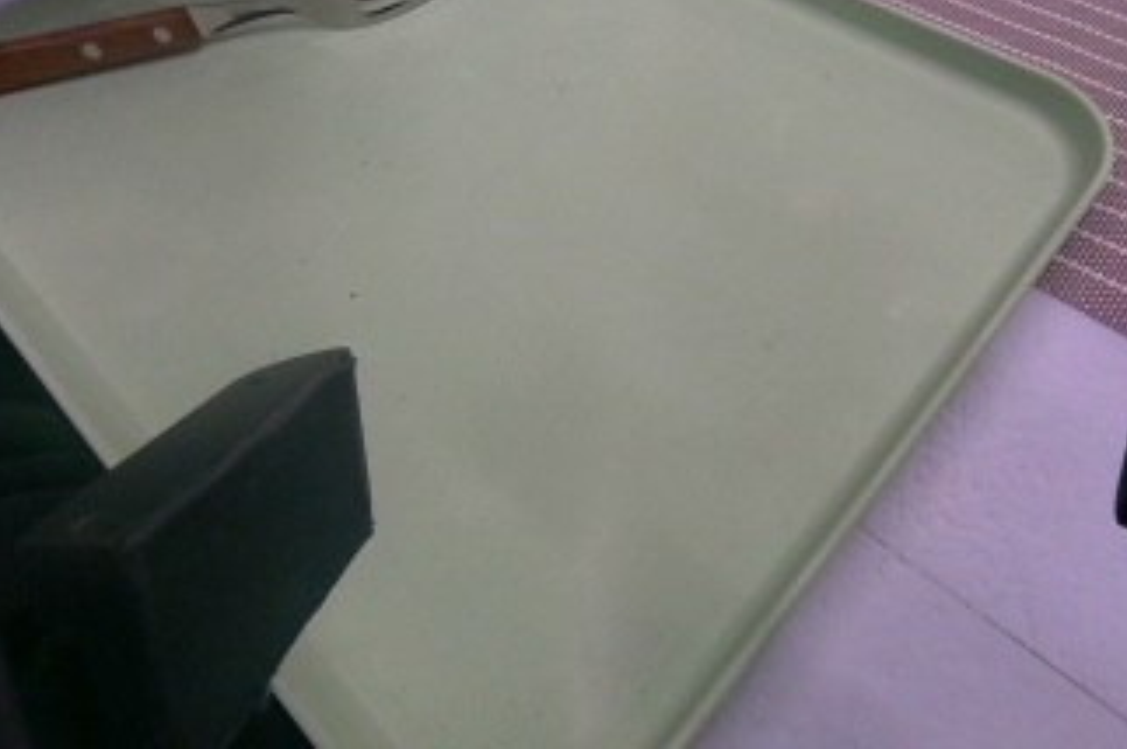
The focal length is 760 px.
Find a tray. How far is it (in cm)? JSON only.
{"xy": [631, 292], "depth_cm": 22.0}
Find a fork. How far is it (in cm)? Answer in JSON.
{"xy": [194, 19], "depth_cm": 29.6}
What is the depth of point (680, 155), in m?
0.246
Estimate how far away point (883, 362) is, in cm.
20.1
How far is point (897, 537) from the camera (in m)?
0.180
